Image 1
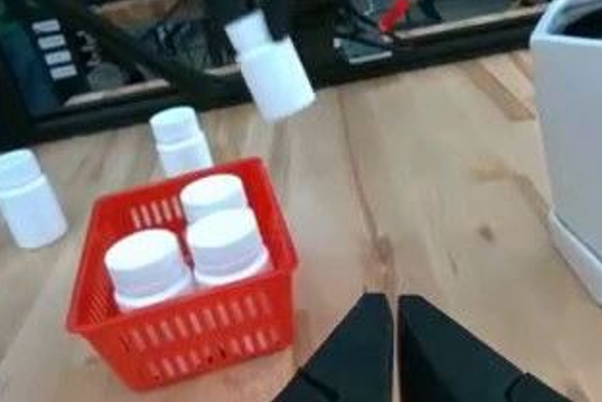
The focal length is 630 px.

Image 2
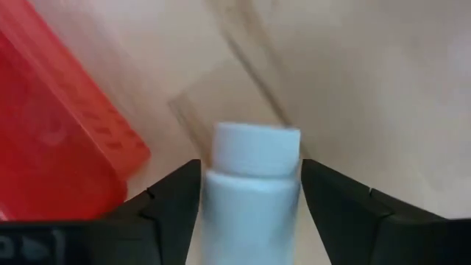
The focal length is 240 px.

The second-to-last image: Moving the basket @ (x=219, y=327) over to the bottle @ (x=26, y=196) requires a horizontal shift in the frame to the left.
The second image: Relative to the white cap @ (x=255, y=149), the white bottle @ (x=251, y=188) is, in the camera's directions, 2 mm left, 15 mm down and 2 mm back.
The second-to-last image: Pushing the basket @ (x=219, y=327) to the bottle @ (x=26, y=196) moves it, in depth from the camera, farther
